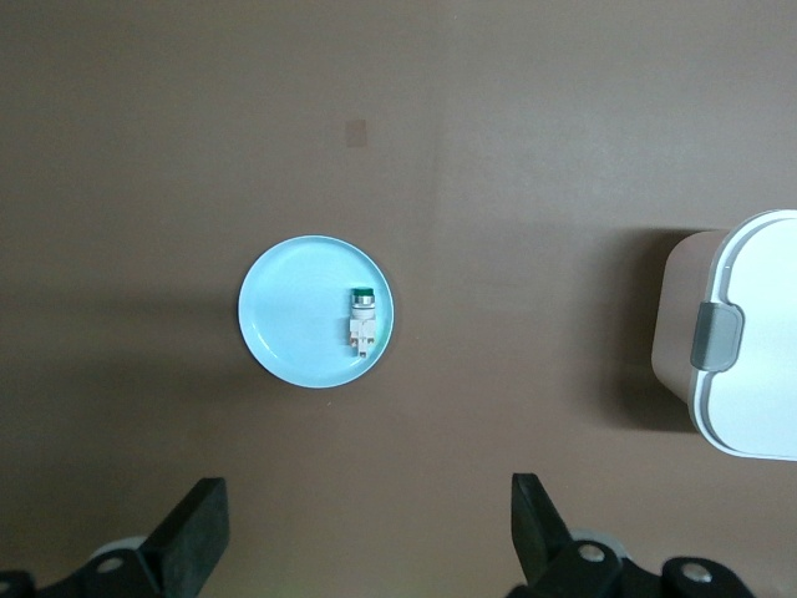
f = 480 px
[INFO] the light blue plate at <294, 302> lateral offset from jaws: 121 mm to the left
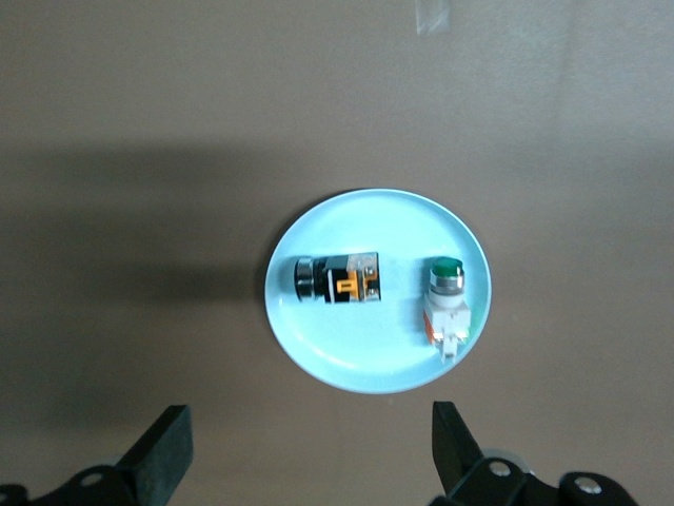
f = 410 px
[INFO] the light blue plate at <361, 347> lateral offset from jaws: 29 mm to the right
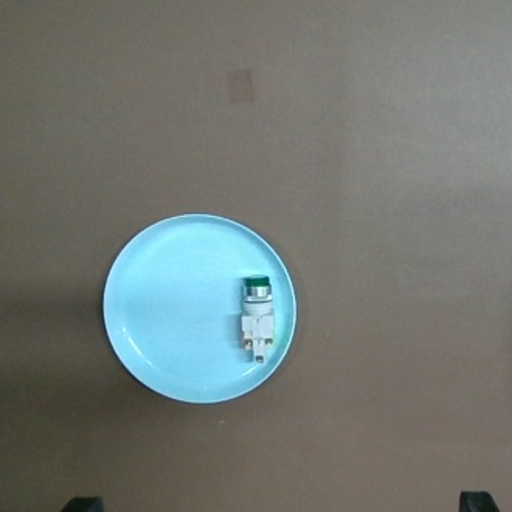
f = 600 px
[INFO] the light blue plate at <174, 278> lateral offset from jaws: 135 mm to the left
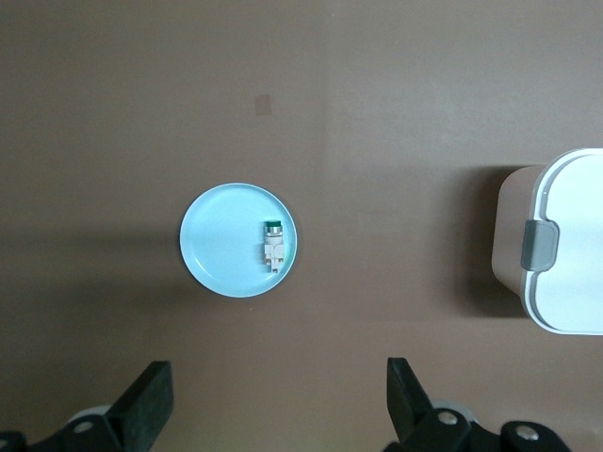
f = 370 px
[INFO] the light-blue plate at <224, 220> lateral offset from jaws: 118 mm to the left
